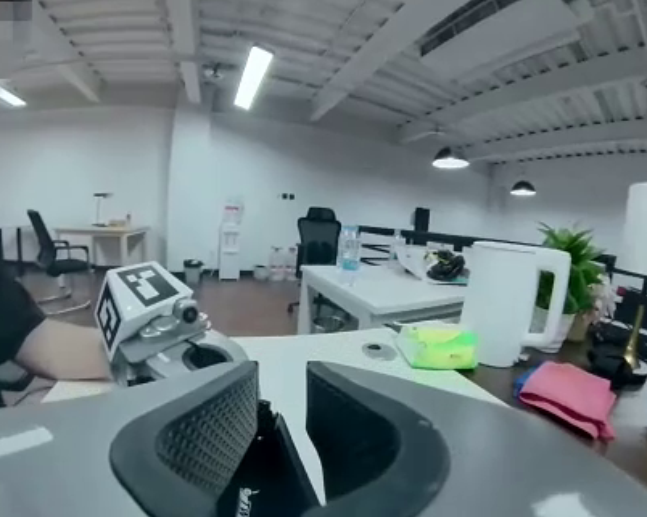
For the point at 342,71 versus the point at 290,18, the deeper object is the point at 342,71.
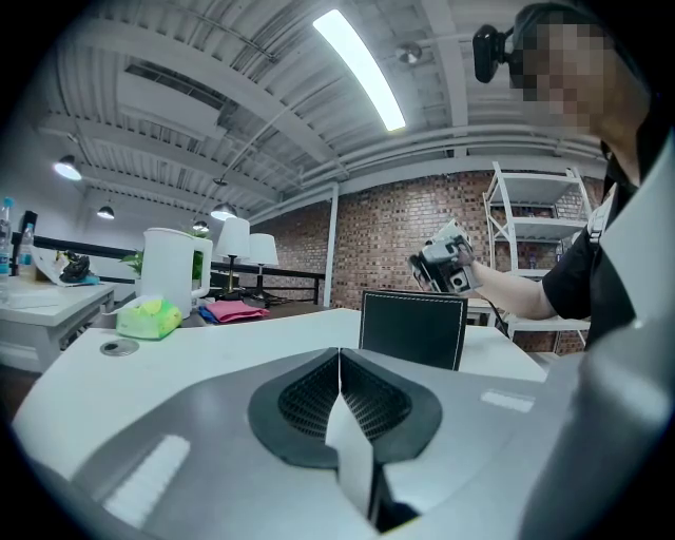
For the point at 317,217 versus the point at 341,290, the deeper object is the point at 317,217.
